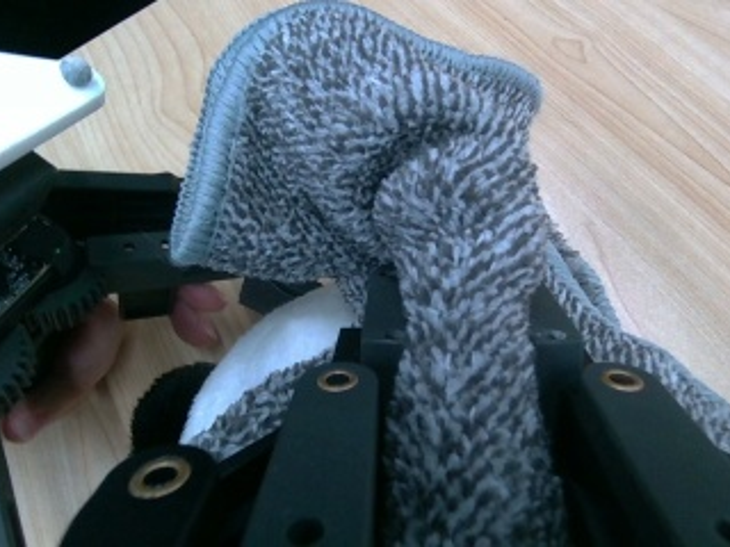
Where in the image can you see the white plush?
(279,336)

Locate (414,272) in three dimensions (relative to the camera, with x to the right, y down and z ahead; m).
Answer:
(0.008, 0.000, 0.083)

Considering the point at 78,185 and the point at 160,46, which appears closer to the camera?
the point at 78,185

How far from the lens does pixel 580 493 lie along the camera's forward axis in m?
0.067

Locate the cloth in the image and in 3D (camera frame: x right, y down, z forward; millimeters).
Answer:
(441, 377), at (11, 15, 73)

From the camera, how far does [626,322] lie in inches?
7.16

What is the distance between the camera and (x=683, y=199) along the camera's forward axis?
0.193m

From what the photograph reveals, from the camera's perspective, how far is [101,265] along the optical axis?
152 millimetres

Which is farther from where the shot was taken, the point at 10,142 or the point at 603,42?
the point at 603,42

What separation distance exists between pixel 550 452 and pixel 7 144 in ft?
0.363

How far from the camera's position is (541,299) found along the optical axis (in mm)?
85

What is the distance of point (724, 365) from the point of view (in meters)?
0.167

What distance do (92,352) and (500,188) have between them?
0.157 meters

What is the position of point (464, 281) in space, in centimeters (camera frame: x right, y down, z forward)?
(1.6, 0.1, 7.9)

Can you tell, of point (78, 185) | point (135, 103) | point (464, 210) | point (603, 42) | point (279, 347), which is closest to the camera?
point (464, 210)

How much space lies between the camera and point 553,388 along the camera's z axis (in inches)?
2.95

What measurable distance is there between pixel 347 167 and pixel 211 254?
0.036 m

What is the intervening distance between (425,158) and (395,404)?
1.62 inches

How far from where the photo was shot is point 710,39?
217mm
